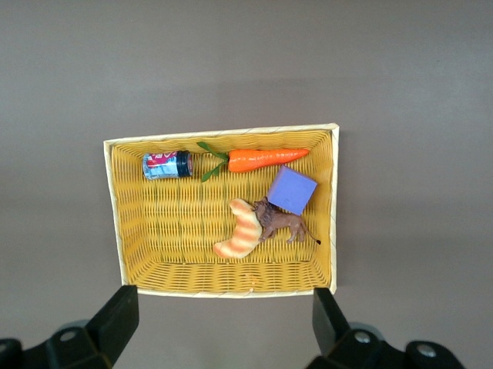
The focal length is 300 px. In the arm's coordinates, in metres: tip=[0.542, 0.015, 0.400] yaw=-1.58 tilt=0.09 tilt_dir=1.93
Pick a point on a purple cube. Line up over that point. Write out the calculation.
Purple cube: pixel (291, 190)
Going straight down, the gripper lands at: (258, 186)
Error right in the image: about 0.057 m
Error up in the image: about 0.003 m
Image right, in the arm's axes = (cos(yaw), sin(yaw)) = (cos(-1.58), sin(-1.58)) = (-0.009, -1.000)
Image up, in the arm's axes = (-sin(yaw), cos(yaw)) = (1.000, -0.009)
Move = error right * image right + error up * image up = 0.057 * (-0.009, -1.000) + 0.003 * (1.000, -0.009) = (0.002, -0.057) m
Target = tip + move = (0.542, 0.015) + (0.002, -0.057) = (0.544, -0.042) m
Length of the move = sqrt(0.002^2 + (-0.057)^2) = 0.057 m
Lined up before the move (within 0.02 m)? 0.057 >= 0.02, so no
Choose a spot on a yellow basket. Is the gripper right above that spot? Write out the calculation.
Yellow basket: pixel (170, 221)
Going straight down, the gripper lands at: (258, 186)
Error right in the image: about -0.171 m
Error up in the image: about -0.069 m
Image right, in the arm's axes = (cos(yaw), sin(yaw)) = (cos(-1.58), sin(-1.58)) = (-0.009, -1.000)
Image up, in the arm's axes = (-sin(yaw), cos(yaw)) = (1.000, -0.009)
Move = error right * image right + error up * image up = -0.171 * (-0.009, -1.000) + (-0.069) * (1.000, -0.009) = (-0.067, 0.172) m
Target = tip + move = (0.542, 0.015) + (-0.067, 0.172) = (0.475, 0.187) m
Length of the move = sqrt((-0.067)^2 + 0.172^2) = 0.185 m
Lined up (within 0.02 m)? 0.185 >= 0.02, so no
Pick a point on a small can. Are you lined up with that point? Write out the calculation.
Small can: pixel (175, 164)
Going straight down, the gripper lands at: (258, 186)
Error right in the image: about -0.140 m
Error up in the image: about 0.045 m
Image right, in the arm's axes = (cos(yaw), sin(yaw)) = (cos(-1.58), sin(-1.58)) = (-0.009, -1.000)
Image up, in the arm's axes = (-sin(yaw), cos(yaw)) = (1.000, -0.009)
Move = error right * image right + error up * image up = -0.140 * (-0.009, -1.000) + 0.045 * (1.000, -0.009) = (0.046, 0.140) m
Target = tip + move = (0.542, 0.015) + (0.046, 0.140) = (0.588, 0.155) m
Length of the move = sqrt(0.046^2 + 0.140^2) = 0.147 m
Lined up (within 0.02 m)? 0.147 >= 0.02, so no
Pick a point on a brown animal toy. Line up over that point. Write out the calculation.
Brown animal toy: pixel (273, 219)
Going straight down, the gripper lands at: (258, 186)
Error right in the image: about 0.027 m
Error up in the image: about -0.056 m
Image right, in the arm's axes = (cos(yaw), sin(yaw)) = (cos(-1.58), sin(-1.58)) = (-0.009, -1.000)
Image up, in the arm's axes = (-sin(yaw), cos(yaw)) = (1.000, -0.009)
Move = error right * image right + error up * image up = 0.027 * (-0.009, -1.000) + (-0.056) * (1.000, -0.009) = (-0.056, -0.026) m
Target = tip + move = (0.542, 0.015) + (-0.056, -0.026) = (0.486, -0.011) m
Length of the move = sqrt((-0.056)^2 + (-0.026)^2) = 0.062 m
Lined up before the move (within 0.02 m)? 0.062 >= 0.02, so no
